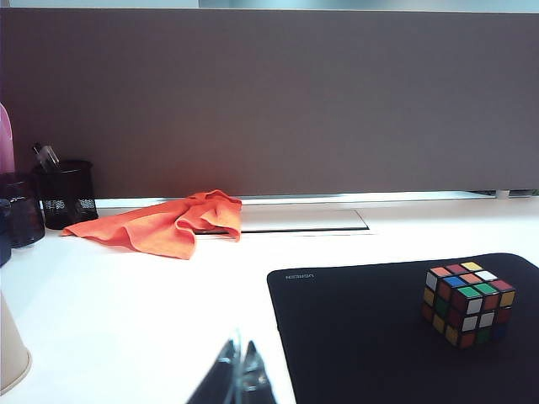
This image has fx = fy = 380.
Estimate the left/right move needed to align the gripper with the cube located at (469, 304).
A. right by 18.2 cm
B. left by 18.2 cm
A.
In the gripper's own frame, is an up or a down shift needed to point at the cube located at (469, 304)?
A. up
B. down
B.
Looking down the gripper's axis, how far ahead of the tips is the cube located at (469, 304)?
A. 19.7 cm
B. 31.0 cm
A.
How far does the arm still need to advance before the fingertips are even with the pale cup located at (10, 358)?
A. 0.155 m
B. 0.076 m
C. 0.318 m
A.
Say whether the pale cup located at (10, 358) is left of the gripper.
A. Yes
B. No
A.
